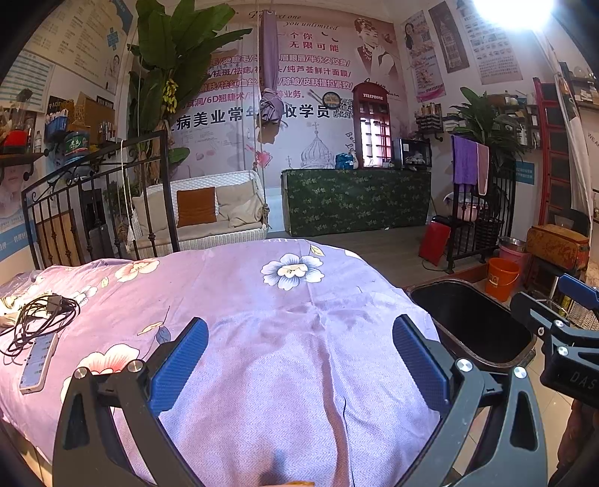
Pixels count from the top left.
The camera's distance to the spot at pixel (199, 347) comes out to 0.099 m.
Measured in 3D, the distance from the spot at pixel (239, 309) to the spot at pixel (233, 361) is 0.147 m.
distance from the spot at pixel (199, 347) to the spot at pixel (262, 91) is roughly 2.864 m
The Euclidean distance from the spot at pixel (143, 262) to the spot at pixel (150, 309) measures 0.282 m.
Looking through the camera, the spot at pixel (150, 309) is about 0.361 m away.
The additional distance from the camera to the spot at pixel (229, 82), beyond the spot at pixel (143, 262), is 1.589 m.
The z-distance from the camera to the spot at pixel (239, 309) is 0.374 m.
